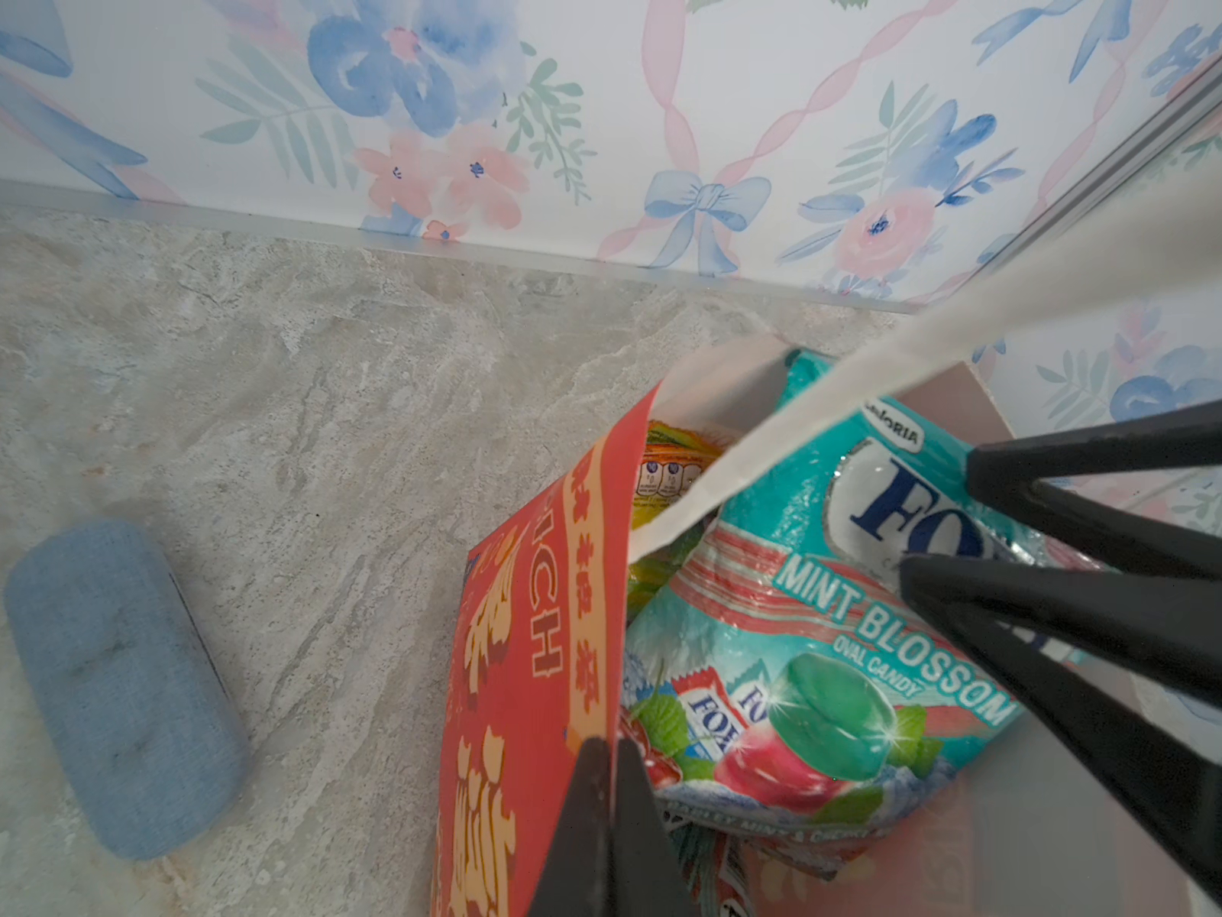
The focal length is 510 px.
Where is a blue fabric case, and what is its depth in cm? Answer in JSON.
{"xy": [141, 717], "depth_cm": 23.8}
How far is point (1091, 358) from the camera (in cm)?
67.9
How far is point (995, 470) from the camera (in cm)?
13.9
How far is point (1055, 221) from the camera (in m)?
0.69
